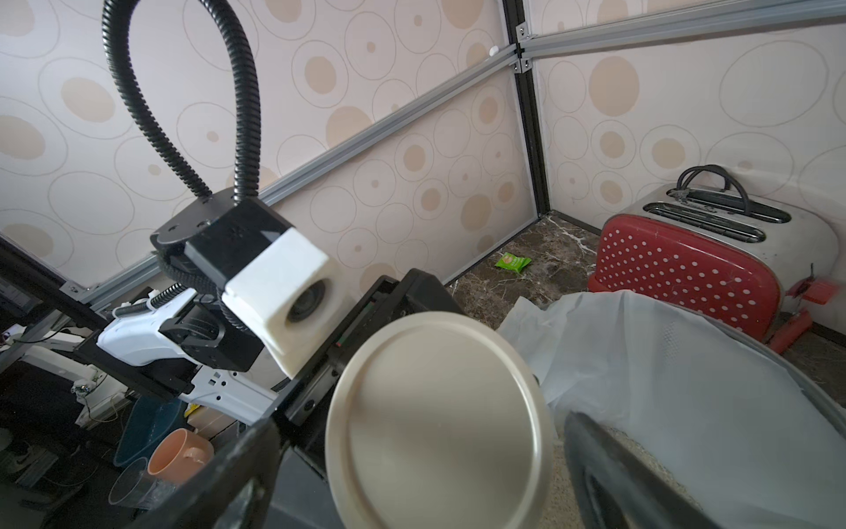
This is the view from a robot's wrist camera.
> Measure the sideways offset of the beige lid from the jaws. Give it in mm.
6 mm right
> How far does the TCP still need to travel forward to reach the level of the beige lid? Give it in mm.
about 9 mm
